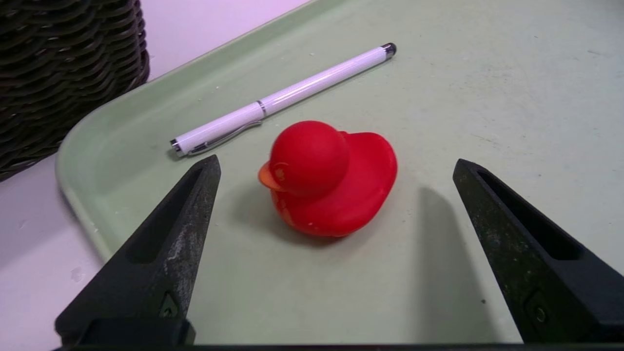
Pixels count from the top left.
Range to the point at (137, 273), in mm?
Approximately 70 mm.

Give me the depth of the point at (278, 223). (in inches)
Estimated at 5.6 in.

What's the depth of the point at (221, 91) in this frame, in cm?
Its depth is about 17.2 cm.

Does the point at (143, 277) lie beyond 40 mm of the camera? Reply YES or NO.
YES

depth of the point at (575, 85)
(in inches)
It's roughly 6.7 in from the lens.

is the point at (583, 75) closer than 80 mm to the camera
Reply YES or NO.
NO

